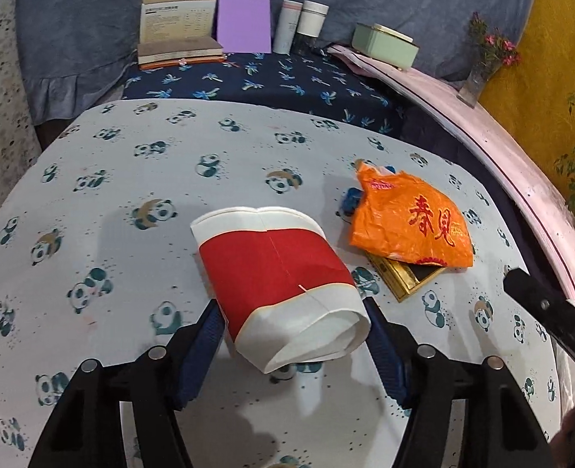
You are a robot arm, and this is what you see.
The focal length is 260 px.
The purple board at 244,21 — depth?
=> 21.2 inches.
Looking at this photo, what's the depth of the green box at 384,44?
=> 22.7 inches.
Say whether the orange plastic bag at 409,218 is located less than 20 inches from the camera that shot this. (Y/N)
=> Y
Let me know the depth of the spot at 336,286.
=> About 3.9 inches.
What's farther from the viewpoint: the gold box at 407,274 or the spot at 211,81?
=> The spot at 211,81, it's more distant.
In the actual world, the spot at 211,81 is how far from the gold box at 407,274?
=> It comes to 18.4 inches.
